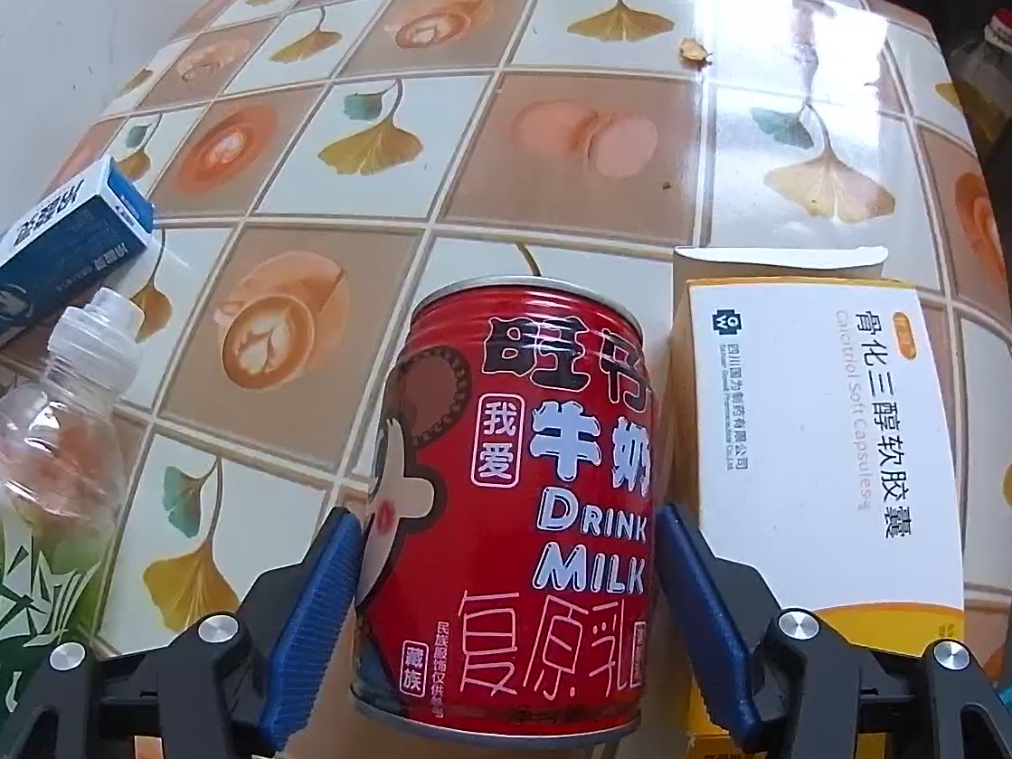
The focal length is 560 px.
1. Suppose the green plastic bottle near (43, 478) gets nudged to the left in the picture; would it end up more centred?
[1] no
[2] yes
1
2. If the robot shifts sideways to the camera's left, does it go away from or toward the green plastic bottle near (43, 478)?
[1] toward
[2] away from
1
